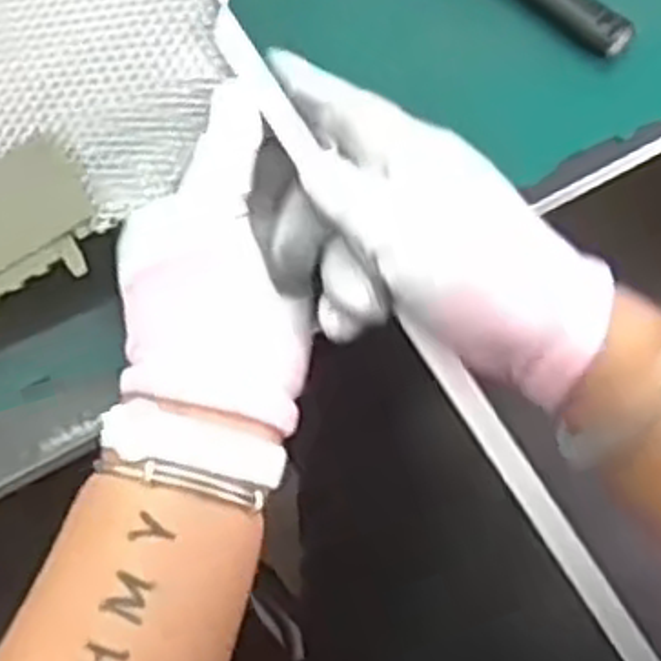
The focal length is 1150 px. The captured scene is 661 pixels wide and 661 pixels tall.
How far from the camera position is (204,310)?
17.23 inches

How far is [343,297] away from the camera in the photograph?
1.463 ft

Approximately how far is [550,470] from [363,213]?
12.5cm

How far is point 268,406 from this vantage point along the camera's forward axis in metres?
0.44

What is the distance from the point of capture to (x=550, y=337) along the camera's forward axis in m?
0.41

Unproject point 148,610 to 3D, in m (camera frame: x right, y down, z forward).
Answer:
(-0.062, 0.095, 0.396)

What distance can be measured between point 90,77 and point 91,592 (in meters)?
0.21

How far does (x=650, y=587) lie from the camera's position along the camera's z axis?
44.8 centimetres

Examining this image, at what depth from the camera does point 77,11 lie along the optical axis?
483 mm

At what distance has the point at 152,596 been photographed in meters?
0.40

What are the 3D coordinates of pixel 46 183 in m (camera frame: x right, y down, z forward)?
(-0.112, -0.058, 0.459)

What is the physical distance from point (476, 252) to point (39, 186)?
175 millimetres

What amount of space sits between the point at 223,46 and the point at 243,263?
9.0 centimetres

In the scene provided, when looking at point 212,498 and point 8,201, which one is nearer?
point 212,498

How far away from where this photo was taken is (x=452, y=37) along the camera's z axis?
55.8 cm

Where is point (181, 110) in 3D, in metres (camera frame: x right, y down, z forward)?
(-0.060, -0.089, 0.464)

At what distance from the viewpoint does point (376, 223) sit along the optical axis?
435mm

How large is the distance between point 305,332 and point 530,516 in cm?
11.4

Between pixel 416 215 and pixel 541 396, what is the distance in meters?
0.09
